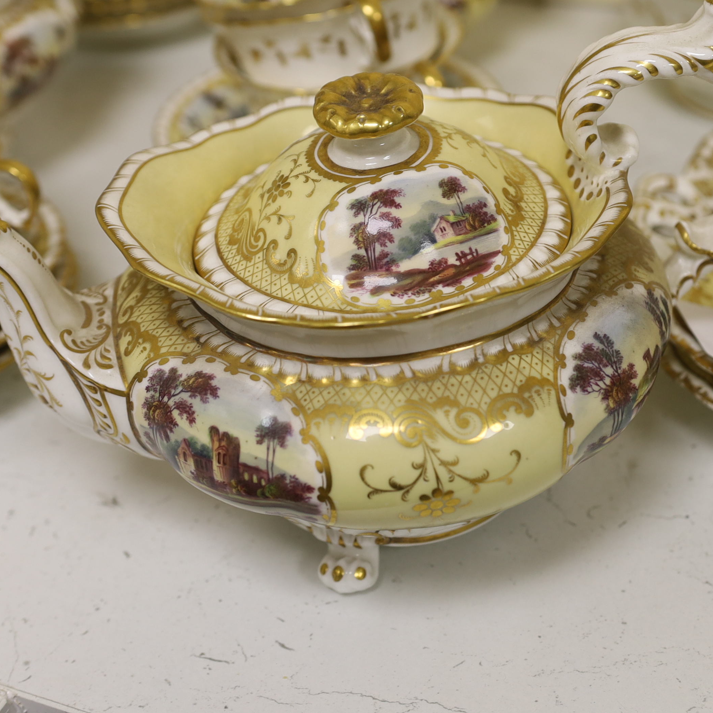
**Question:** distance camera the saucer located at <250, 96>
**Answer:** 60.4 cm

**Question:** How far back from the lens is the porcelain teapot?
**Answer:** 38.5 cm

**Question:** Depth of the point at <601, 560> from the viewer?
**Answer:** 43.9 cm

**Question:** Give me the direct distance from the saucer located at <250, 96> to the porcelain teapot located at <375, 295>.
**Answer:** 24.3 cm

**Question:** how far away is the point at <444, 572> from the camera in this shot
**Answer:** 43.7 cm

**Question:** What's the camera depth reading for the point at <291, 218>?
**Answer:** 39.5 cm

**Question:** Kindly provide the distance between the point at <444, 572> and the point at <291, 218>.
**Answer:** 12.5 cm

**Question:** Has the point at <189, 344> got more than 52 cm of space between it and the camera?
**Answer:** no

